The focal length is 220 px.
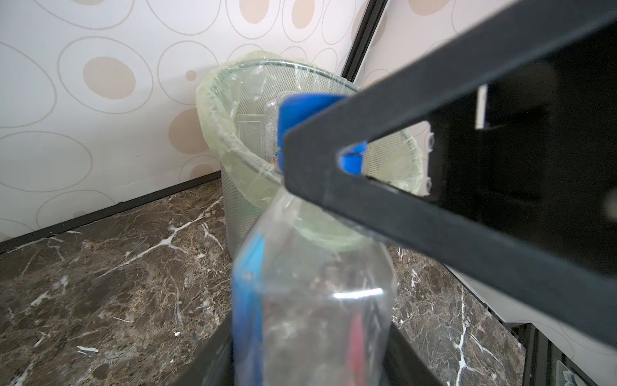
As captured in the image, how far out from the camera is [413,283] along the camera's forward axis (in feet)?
1.614

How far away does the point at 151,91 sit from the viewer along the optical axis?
1.166ft

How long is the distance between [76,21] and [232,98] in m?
0.195

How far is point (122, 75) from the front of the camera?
1.040 feet

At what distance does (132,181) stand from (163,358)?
1.011ft

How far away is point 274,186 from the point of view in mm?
183

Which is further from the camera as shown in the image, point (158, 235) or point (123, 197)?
point (123, 197)

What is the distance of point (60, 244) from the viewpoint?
0.346 metres

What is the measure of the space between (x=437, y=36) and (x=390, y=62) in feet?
0.363

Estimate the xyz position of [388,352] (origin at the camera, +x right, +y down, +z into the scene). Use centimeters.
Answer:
(2.6, 4.7, 6.9)

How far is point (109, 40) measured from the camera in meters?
0.284

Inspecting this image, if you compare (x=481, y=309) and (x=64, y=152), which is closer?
(x=64, y=152)

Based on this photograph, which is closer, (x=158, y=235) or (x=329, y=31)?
(x=158, y=235)

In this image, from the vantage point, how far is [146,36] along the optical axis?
0.306 m

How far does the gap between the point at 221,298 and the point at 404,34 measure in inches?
26.00

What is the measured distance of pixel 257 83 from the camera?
1.019 feet

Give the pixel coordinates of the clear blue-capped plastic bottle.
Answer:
[310,301]

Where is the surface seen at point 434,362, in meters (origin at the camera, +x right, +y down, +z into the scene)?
(0.239, 0.294, 0.399)
